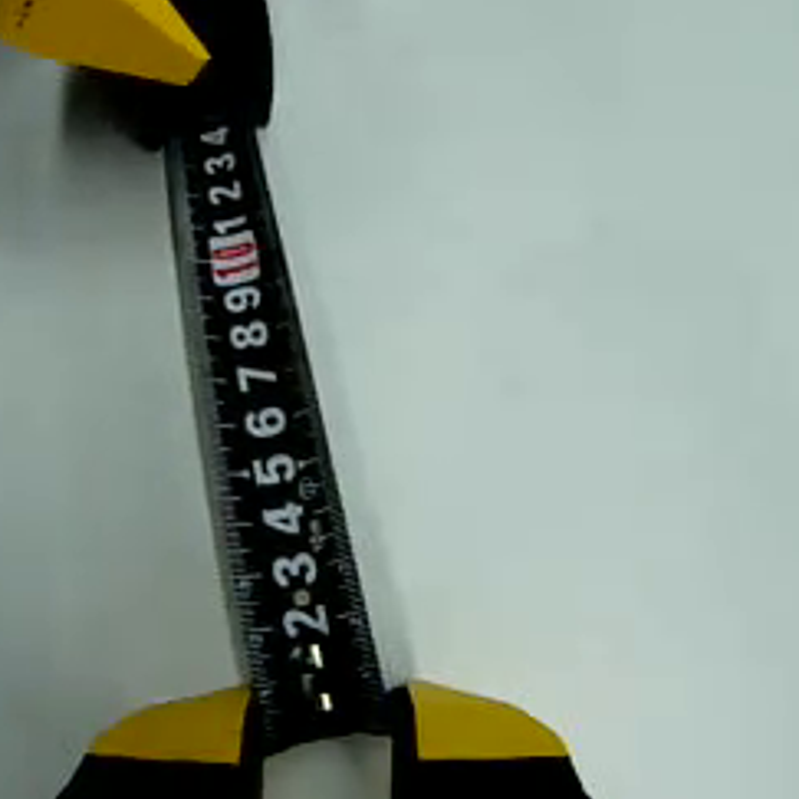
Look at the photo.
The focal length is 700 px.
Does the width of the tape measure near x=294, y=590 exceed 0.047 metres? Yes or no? no
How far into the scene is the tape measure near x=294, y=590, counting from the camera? 0.114 metres
